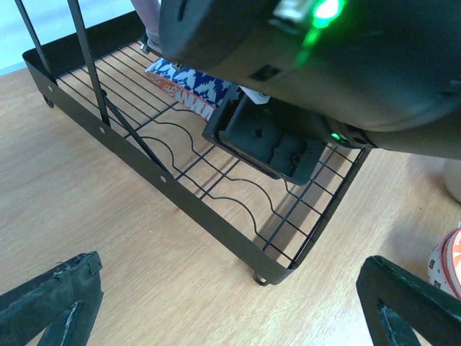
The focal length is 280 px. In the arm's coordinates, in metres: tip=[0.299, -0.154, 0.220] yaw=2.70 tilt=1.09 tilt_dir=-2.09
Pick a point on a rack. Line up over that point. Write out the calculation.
Rack: pixel (223, 205)
Going straight down, the gripper lands at: (196, 337)
Offset right in the image: about 0.022 m
Offset up in the image: about 0.141 m
Image right, in the arm's axes = (cos(yaw), sin(yaw)) = (cos(2.70), sin(2.70)) = (-0.904, 0.427)
Image up, in the arm's axes = (-sin(yaw), cos(yaw)) = (-0.427, -0.904)
Move = offset right * image right + offset up * image up = 0.022 * (-0.904, 0.427) + 0.141 * (-0.427, -0.904) = (-0.080, -0.118) m
Target = tip + move = (0.299, -0.154) + (-0.080, -0.118) = (0.219, -0.272) m
Distance to move = sqrt((-0.080)^2 + (-0.118)^2) = 0.143 m
Lined up before the move (within 0.02 m)? 0.143 >= 0.02, so no
